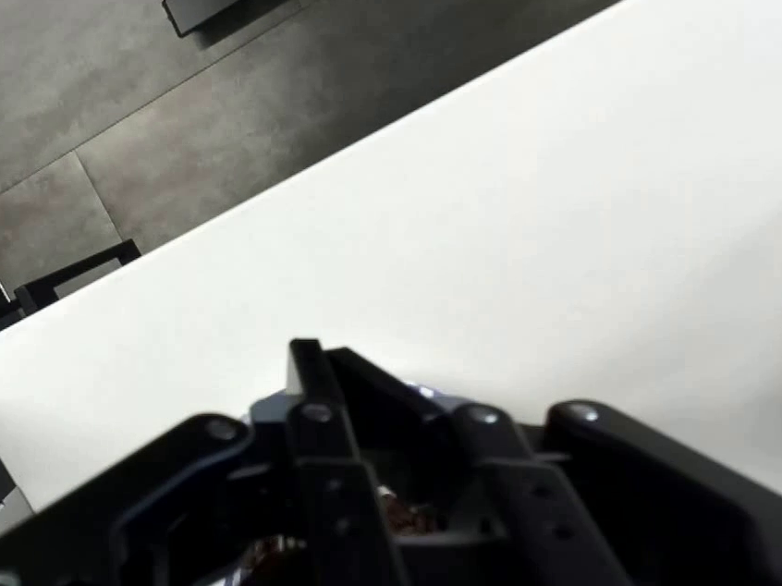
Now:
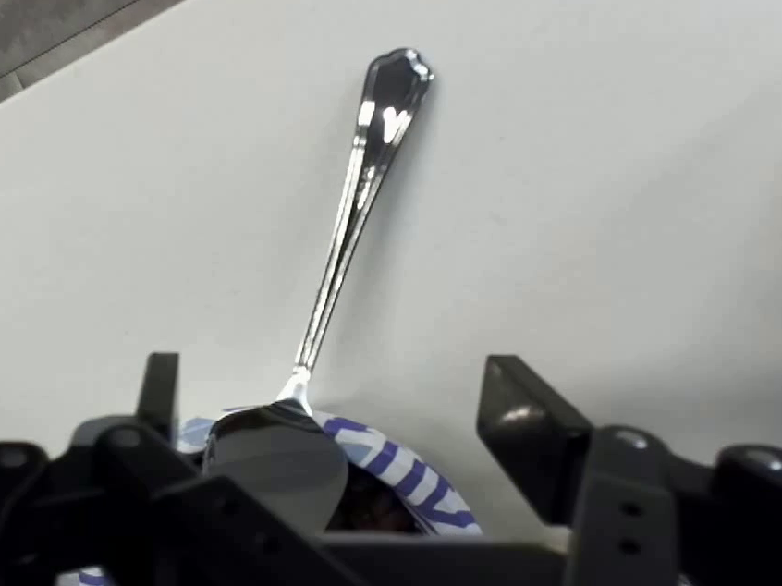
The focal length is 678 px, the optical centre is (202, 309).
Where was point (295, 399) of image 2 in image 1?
hidden
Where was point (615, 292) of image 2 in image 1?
[681, 363]
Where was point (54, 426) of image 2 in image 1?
hidden
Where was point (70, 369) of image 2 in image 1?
hidden
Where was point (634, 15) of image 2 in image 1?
[678, 159]
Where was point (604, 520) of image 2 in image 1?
on the gripper
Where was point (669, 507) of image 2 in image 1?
on the gripper
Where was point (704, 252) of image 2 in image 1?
[750, 330]
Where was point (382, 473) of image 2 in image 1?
hidden
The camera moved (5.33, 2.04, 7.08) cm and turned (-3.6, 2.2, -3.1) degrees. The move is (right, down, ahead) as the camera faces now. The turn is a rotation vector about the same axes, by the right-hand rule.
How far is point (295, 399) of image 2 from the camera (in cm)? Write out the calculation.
Same point in image 1: hidden, so can't triangulate
Depth by eye: about 24.5 cm
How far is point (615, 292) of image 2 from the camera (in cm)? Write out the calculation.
Same point in image 1: (681, 363)
Lens distortion: small
Corrected for the turn = (681, 363) rotated by (3.6, -2.2, 3.1) degrees = (639, 344)
Shift in y = 344 - 292 = 52 px
Pixels from centre = 344 - 309 = 35 px
Depth = (focal length * move down - pixels from centre * move ahead) / shift = (678 * 2.04 - 35 * 7.08) / 52 = (1383.12 - 247.8) / 52 = 1135.32 / 52 = 21.8 cm
